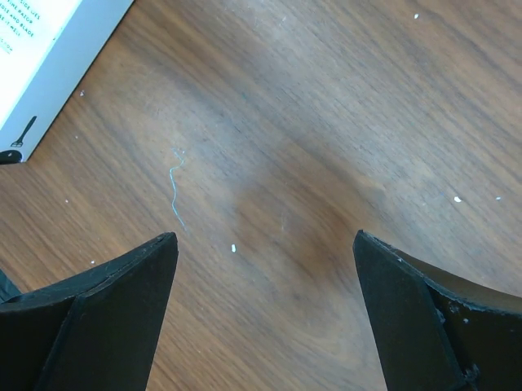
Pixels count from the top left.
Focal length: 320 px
Operator: how far is the white carton @ (x=51, y=38) away from the gripper tips
In centimeters, please. Answer in a sentence.
Robot: The separation between the fingertips and the white carton @ (x=51, y=38) measures 17.1 centimetres.
